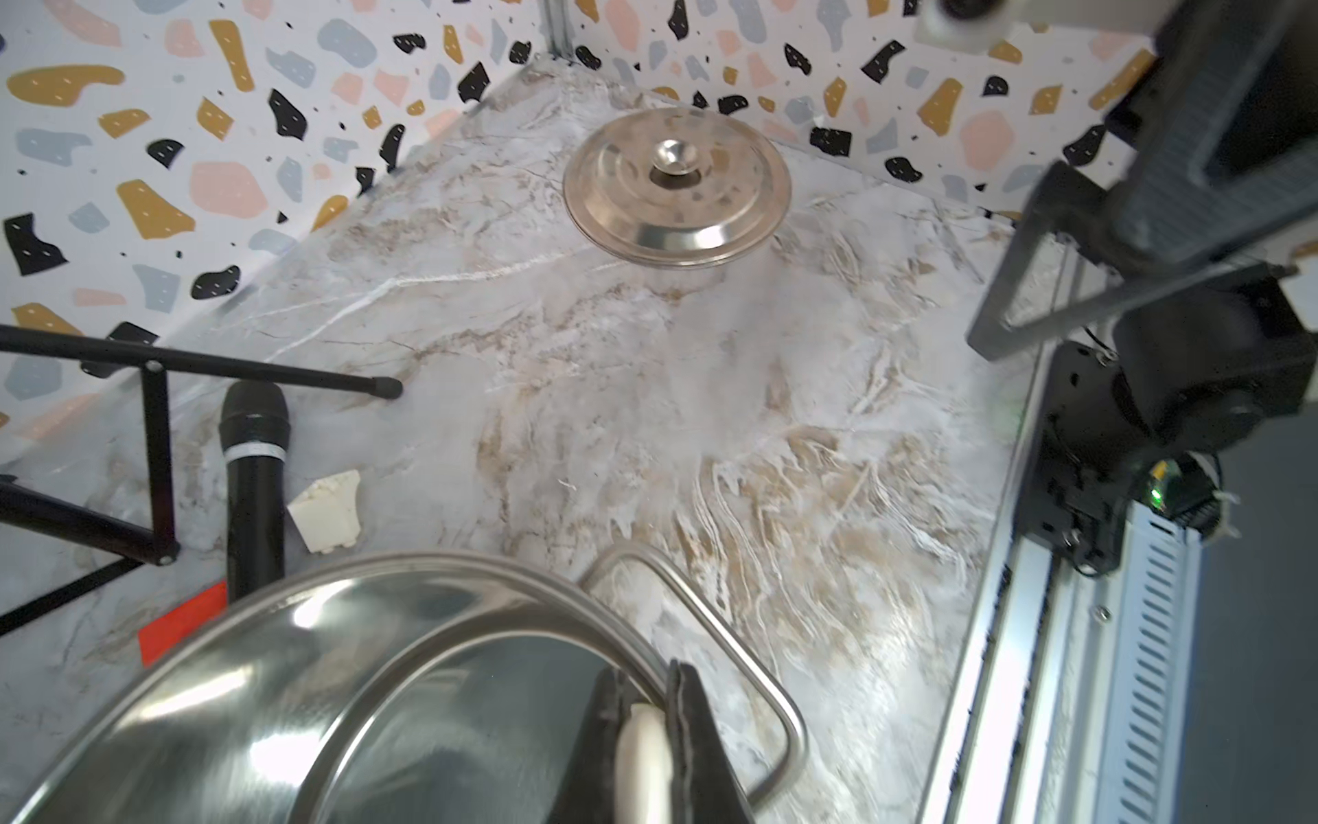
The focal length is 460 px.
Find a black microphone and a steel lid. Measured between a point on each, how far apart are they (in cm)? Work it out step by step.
Black microphone: pixel (254, 416), depth ≈ 36.2 cm
Steel lid: pixel (675, 181), depth ≈ 52.3 cm
Offset in the image plane ≈ 42.3 cm
Depth offset = 52.3 - 36.2 = 16.1 cm
Total distance = √(offset in the image plane² + depth offset²) = √(42.3² + 16.1²) = 45.3 cm
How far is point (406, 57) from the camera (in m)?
0.539
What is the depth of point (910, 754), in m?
0.298
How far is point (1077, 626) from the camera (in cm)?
33.3
